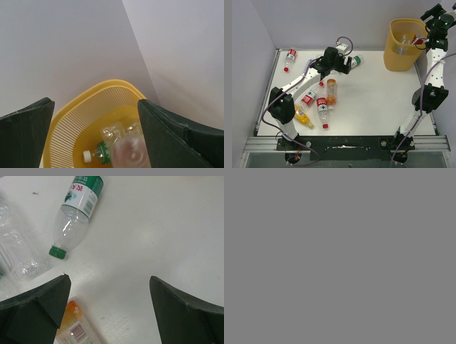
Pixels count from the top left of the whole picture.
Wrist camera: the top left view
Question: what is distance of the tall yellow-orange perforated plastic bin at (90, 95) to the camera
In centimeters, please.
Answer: Approximately 38.6 centimeters.

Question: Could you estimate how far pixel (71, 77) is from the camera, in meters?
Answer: Somewhere near 0.371 meters.

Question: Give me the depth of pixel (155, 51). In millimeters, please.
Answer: Looks like 347 millimeters.

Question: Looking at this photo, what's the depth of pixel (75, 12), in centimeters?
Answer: Its depth is about 29.1 centimeters.

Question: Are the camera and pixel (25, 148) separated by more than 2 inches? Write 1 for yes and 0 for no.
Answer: 1

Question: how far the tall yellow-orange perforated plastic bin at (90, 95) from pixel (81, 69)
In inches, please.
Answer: Just about 2.8 inches.

